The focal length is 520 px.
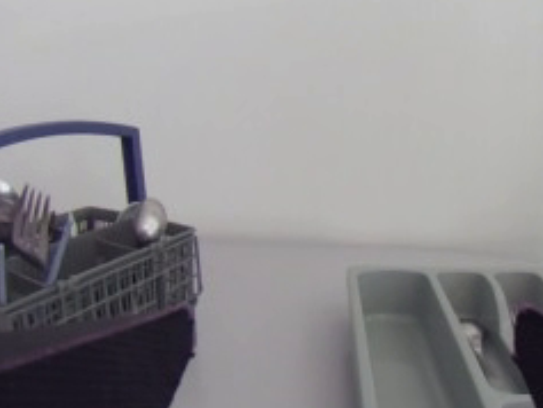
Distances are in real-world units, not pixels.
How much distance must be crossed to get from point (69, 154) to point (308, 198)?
40.1 centimetres

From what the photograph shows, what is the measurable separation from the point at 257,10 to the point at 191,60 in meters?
0.126

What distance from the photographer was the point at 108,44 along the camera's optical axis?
77.6cm

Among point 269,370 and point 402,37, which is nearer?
point 269,370

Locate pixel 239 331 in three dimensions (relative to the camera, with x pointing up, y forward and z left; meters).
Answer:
(-0.132, 0.531, 0.035)

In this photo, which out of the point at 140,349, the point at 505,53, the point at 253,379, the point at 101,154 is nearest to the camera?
the point at 140,349

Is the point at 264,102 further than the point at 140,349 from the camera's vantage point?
Yes

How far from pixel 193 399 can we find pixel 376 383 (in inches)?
6.16

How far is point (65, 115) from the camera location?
0.807 metres

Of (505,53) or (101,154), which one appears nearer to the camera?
(505,53)

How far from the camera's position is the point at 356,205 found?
2.645 ft

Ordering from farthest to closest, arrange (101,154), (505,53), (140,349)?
(101,154) → (505,53) → (140,349)

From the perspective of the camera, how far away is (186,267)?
45.8cm

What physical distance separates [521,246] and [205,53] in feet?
1.978

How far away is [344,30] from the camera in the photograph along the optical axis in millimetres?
746

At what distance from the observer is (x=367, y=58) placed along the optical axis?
752mm

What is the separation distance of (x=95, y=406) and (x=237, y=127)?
738mm

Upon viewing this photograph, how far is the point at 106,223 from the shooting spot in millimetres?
520

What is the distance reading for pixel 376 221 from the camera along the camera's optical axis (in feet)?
2.656

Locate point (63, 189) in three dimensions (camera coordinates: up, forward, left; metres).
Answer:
(0.023, 0.835, 0.355)

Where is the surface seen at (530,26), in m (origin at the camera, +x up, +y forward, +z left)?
(0.284, 0.718, -0.403)

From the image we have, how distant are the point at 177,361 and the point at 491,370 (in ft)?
1.365

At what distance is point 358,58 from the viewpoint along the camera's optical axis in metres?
0.754
